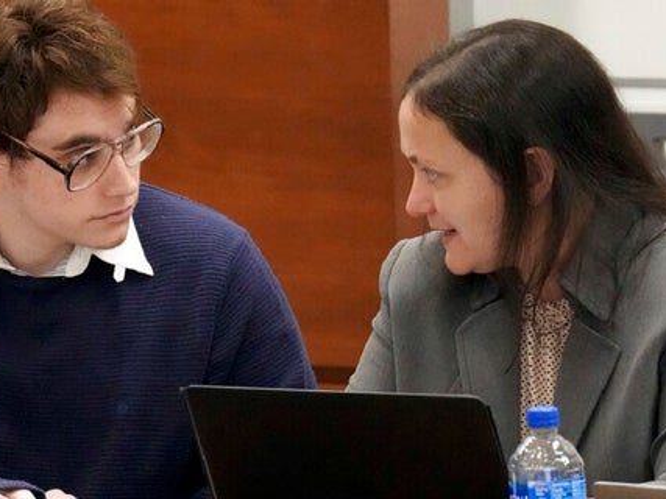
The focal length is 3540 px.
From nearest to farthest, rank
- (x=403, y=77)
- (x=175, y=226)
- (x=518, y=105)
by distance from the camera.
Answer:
(x=518, y=105)
(x=175, y=226)
(x=403, y=77)

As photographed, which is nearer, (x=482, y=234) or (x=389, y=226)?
(x=482, y=234)

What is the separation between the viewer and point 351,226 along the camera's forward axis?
7254 millimetres

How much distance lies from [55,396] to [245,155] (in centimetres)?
208

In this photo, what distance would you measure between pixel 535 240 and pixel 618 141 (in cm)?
18

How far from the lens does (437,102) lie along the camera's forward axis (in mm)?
4608

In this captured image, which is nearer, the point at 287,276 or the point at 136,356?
the point at 136,356

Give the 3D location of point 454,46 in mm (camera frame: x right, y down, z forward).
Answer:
(162, -270, 4711)

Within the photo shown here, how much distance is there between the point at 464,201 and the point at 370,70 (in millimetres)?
2446

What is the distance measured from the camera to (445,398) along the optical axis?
3757 millimetres

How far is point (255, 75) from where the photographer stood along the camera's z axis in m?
7.20

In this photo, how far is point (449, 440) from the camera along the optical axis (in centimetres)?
379

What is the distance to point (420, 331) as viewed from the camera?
16.3 feet

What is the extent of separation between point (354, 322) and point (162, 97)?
0.61 metres

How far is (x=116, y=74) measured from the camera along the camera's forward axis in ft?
16.9

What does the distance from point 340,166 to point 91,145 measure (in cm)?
215

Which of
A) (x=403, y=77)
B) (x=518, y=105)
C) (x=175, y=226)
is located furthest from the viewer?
(x=403, y=77)

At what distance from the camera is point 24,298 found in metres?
5.28

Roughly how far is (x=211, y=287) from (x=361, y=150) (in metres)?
1.92

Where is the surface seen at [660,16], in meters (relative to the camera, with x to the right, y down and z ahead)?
(0.69, -0.49, 7.46)

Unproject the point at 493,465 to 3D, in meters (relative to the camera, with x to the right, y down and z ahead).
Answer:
(0.17, 0.23, 3.79)

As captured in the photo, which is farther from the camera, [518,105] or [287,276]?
[287,276]

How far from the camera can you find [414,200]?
184 inches
